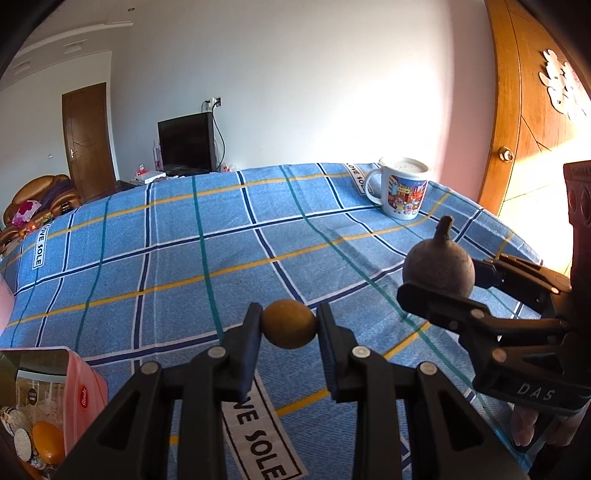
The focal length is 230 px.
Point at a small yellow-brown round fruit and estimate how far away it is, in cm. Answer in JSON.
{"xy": [288, 324], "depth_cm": 10.3}
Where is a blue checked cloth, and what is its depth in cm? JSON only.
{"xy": [144, 274], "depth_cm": 22.6}
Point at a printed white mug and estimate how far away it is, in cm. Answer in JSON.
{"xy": [405, 177], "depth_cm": 31.2}
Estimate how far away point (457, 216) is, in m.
0.32
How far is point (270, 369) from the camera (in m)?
0.15
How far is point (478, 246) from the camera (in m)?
0.27
